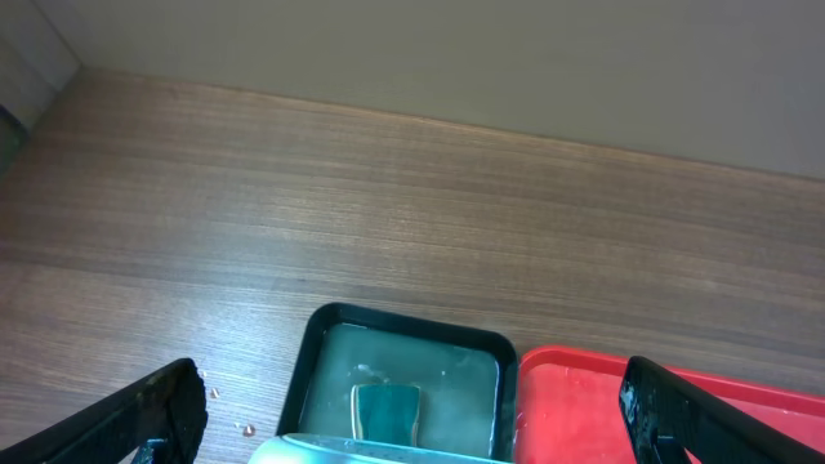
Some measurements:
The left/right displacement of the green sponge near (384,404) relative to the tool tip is 23 millimeters to the left.
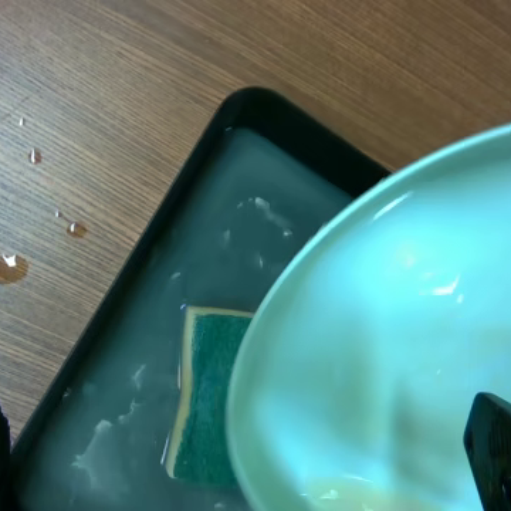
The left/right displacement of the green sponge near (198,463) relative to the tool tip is 20 millimeters to the left.
